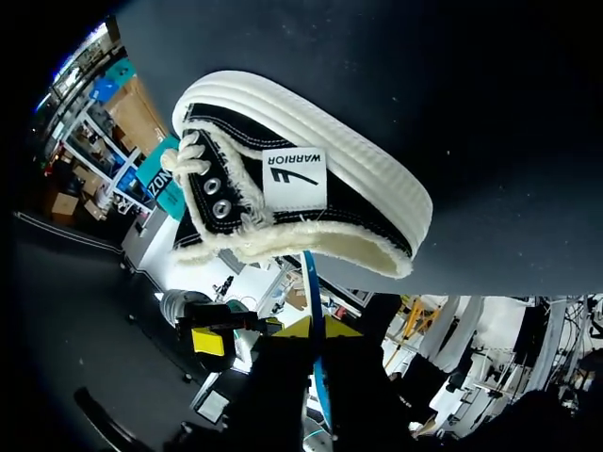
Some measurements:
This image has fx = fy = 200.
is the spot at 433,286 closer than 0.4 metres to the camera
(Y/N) Y
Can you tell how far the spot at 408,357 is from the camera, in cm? 281.0 centimetres
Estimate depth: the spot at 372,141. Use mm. 108 millimetres
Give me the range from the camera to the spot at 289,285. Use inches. 58.4 inches
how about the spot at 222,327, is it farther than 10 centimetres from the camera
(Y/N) Y
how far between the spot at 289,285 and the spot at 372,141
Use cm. 145.3 centimetres
